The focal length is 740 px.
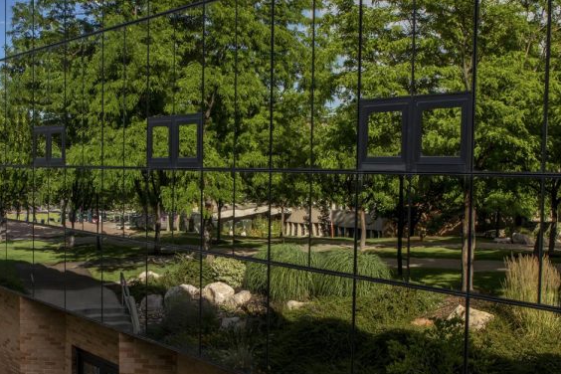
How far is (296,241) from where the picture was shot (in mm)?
8563

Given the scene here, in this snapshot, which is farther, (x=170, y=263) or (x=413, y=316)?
(x=170, y=263)

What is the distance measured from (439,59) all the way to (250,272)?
3.65m

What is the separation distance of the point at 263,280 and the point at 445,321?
273 centimetres

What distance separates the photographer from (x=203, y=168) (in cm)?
995

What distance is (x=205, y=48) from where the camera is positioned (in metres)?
10.1

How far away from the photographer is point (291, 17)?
8641 millimetres

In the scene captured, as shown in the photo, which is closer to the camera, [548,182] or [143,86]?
[548,182]

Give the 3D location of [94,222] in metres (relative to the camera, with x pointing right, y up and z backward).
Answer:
(-3.13, -0.60, -12.28)

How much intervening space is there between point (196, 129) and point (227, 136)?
0.70 meters

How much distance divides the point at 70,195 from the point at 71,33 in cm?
286

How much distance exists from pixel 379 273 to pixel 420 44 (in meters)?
2.27

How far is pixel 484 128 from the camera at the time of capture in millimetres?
6732

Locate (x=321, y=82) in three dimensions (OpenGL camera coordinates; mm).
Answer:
(441, 1144, -8227)

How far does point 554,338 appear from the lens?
6.15 meters

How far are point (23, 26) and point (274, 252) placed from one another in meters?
8.47

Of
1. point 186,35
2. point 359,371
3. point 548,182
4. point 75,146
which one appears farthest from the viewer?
point 75,146

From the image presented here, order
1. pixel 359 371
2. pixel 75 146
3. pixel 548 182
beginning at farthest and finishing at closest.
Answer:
pixel 75 146 > pixel 359 371 > pixel 548 182

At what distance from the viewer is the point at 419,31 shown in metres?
7.20

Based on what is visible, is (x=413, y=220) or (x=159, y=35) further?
(x=159, y=35)

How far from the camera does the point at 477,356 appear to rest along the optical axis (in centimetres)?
662

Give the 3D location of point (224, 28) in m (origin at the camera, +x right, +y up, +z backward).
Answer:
(-0.75, 2.08, -9.81)

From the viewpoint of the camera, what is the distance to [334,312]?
807 centimetres
